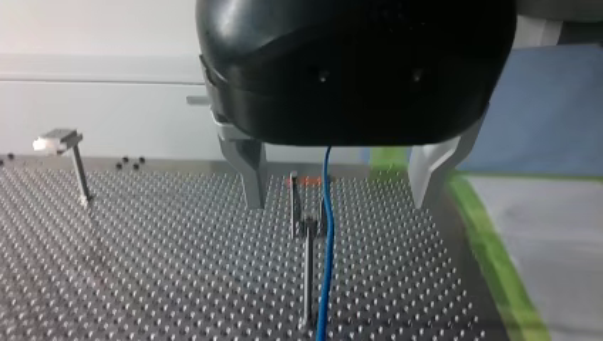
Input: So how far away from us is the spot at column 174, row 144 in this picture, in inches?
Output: Roughly 49.6 inches
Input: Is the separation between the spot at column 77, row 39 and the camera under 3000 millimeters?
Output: Yes
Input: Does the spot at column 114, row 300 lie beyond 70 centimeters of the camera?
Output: No
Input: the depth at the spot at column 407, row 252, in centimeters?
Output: Roughly 54.7 centimeters
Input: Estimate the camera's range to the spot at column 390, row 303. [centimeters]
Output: Roughly 46.5 centimeters
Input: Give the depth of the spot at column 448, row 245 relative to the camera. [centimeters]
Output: Roughly 56.4 centimeters
